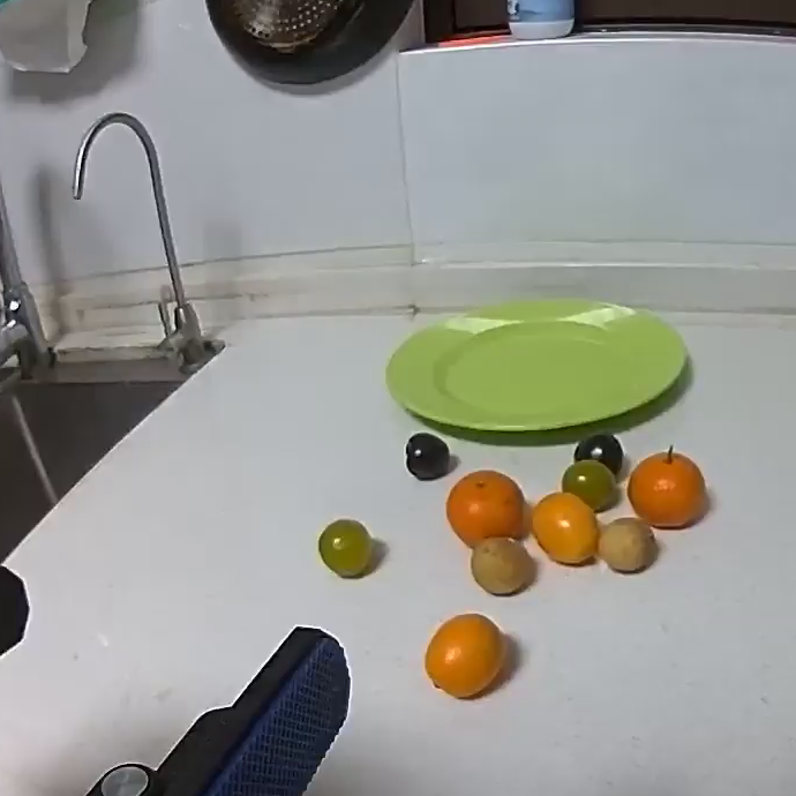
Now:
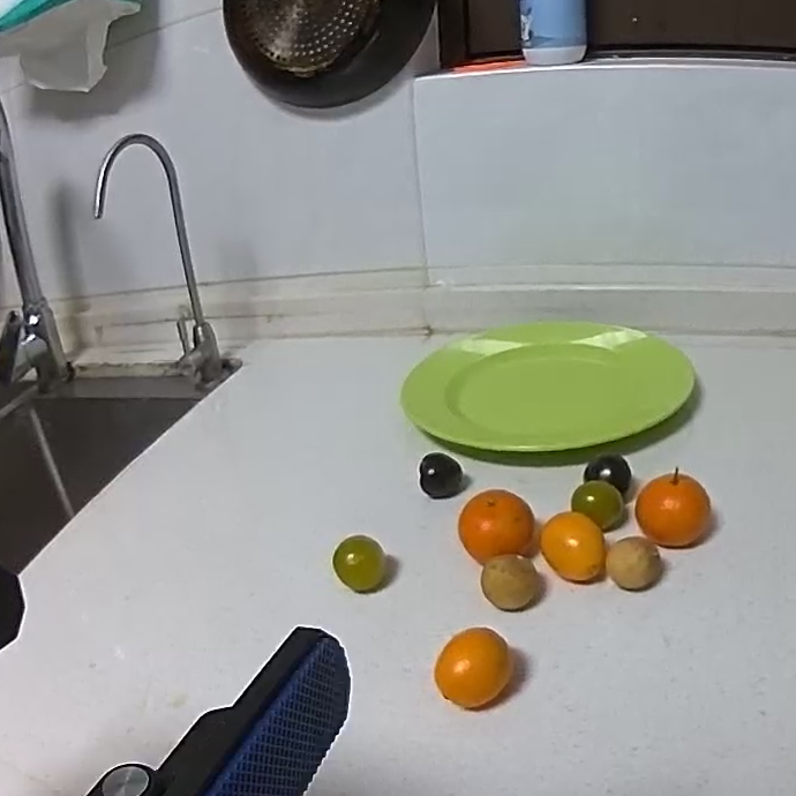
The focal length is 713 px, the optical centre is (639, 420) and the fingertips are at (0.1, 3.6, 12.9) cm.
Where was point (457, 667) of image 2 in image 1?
[448, 655]
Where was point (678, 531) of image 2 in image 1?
[673, 511]
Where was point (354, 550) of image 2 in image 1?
[341, 535]
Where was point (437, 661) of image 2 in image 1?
[428, 649]
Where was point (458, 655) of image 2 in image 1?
[449, 642]
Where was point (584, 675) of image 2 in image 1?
[580, 662]
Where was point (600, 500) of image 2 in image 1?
[592, 480]
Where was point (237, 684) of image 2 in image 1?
[231, 682]
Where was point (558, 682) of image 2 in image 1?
[554, 670]
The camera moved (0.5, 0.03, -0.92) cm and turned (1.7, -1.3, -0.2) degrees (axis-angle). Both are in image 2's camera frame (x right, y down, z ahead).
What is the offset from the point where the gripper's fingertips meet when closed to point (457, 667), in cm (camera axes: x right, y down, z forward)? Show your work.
In image 1: (448, 655)
Lens distortion: too large to triangulate
Depth by eye ~ 26.5 cm
Right of the camera ~ -7.2 cm
Down from the camera ~ 9.8 cm
Offset = (right, down, depth) - fingertips = (-7.2, 9.8, 26.5) - (0.1, 3.6, 12.9) = (-7.3, 6.2, 13.6) cm
Between the fingers? no
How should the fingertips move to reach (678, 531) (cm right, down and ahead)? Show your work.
In image 1: (673, 511)
Lens distortion: small
With the camera's turn undone = (673, 511) rotated by (-1.7, 1.3, 0.2) degrees = (689, 533)
Disparity in x = 689 - 678 = 11 px
Pixels from centre = 689 - 639 = 50 px
Depth = (focal length * move right - pixels from centre * move ahead) / disparity = (713 * 0.5 - 50 * (-0.92)) / 11 = (356.5 - (-46)) / 11 = 402.5 / 11 = 36.6 cm
Right of the camera = (x - centre x) * depth / focal length = (678 - 639) * 36.6 / 713 = 2.0 cm
Down from the camera = (y - centre y) * depth / focal length = (531 - 420) * 36.6 / 713 = 5.7 cm
Offset = (right, down, depth) - fingertips = (2.0, 5.7, 36.6) - (0.1, 3.6, 12.9) = (1.9, 2.1, 23.7) cm
Between the fingers? no
